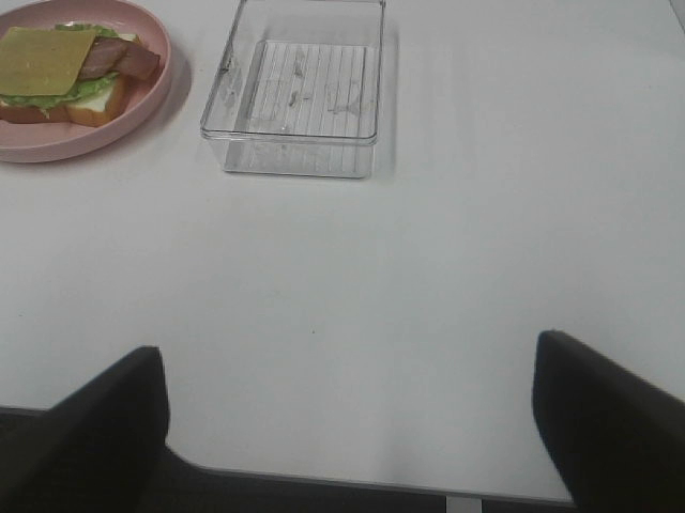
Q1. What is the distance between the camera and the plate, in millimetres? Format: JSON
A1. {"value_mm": 451}

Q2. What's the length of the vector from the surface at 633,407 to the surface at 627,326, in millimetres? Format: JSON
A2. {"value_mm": 300}

